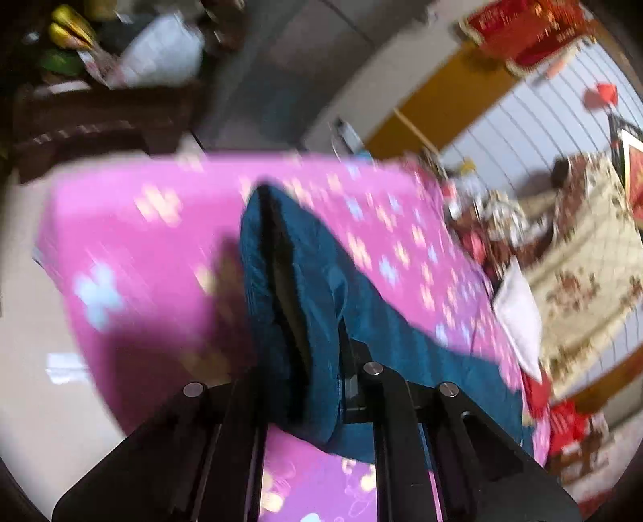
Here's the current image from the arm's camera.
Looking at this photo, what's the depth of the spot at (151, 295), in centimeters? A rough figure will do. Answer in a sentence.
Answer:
The spot at (151, 295) appears at a camera distance of 14 centimeters.
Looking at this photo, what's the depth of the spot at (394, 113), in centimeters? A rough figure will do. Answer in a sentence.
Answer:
The spot at (394, 113) appears at a camera distance of 109 centimeters.
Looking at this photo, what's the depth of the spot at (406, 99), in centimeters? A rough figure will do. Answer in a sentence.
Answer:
The spot at (406, 99) appears at a camera distance of 102 centimeters.
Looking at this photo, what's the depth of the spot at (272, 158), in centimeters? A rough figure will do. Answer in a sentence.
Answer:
The spot at (272, 158) appears at a camera distance of 32 centimeters.
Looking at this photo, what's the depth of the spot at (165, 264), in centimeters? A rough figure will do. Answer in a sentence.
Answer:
The spot at (165, 264) appears at a camera distance of 16 centimeters.
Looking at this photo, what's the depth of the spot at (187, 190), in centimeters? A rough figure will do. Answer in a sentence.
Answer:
The spot at (187, 190) appears at a camera distance of 20 centimeters.
